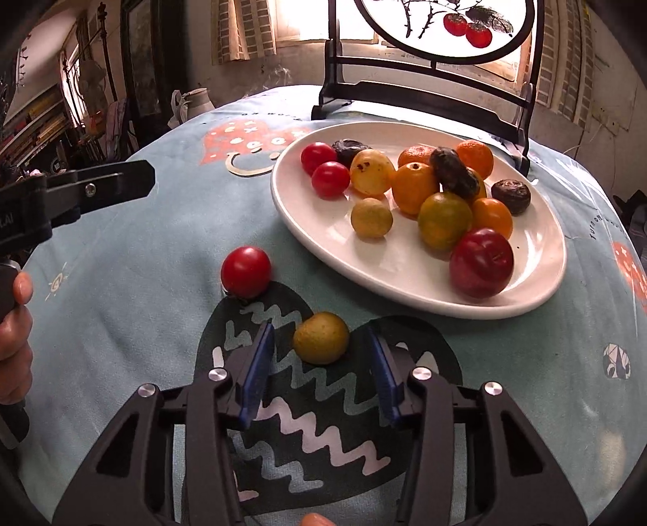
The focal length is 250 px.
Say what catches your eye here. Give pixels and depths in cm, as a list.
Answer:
- white oval plate [404, 275]: 14.5 cm
- big red plum [481, 261]: 10.9 cm
- small yellow-green fruit [321, 338]: 10.9 cm

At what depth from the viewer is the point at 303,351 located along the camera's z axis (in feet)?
0.361

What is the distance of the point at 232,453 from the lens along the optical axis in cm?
8.9

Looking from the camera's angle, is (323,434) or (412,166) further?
(412,166)

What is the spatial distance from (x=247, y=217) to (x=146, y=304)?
0.345 feet

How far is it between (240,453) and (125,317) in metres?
0.121

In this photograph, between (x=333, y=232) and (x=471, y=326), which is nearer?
(x=471, y=326)

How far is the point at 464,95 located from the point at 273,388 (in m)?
1.085

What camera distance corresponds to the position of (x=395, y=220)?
178 mm

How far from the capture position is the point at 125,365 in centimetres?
11.3

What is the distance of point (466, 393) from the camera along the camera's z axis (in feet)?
0.225

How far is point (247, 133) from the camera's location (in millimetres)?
301

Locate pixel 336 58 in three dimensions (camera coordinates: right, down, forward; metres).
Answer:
(0.027, -0.352, 0.317)

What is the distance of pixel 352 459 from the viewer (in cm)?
8.9

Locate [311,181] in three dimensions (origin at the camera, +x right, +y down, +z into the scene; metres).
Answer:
(-0.007, -0.066, 0.191)

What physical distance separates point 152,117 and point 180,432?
1718mm

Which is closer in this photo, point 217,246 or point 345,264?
point 345,264

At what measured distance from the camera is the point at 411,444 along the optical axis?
9.0cm
